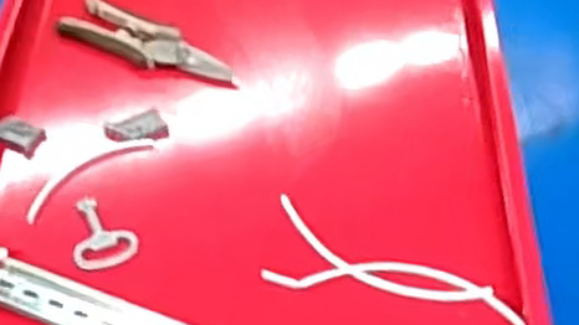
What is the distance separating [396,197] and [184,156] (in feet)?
0.55

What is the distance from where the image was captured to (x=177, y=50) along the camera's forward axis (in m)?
0.82

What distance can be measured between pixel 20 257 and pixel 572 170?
1.61m

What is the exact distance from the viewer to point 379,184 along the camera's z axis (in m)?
0.72

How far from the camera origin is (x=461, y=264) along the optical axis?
2.178 feet

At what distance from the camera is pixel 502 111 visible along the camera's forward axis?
72.3cm

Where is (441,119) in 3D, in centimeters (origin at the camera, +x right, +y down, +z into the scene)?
(12.0, -3.3, 76.0)

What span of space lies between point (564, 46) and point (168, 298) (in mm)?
1746

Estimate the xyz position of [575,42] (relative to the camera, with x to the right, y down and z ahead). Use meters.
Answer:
(0.654, -0.273, 2.210)

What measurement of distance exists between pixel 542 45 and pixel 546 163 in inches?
12.04

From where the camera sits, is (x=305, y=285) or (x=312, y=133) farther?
(x=312, y=133)

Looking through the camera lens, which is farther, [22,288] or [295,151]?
[295,151]

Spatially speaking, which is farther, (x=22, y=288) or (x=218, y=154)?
(x=218, y=154)

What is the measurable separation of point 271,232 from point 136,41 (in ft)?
0.77

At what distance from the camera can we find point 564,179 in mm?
2055

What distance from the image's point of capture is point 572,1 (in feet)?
7.42

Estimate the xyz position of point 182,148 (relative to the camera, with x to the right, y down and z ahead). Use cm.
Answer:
(-8.3, -1.1, 75.1)

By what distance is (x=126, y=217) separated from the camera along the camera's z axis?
27.61 inches

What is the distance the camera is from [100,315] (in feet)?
2.11

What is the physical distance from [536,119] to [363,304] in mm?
1555

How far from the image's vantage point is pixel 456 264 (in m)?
0.67
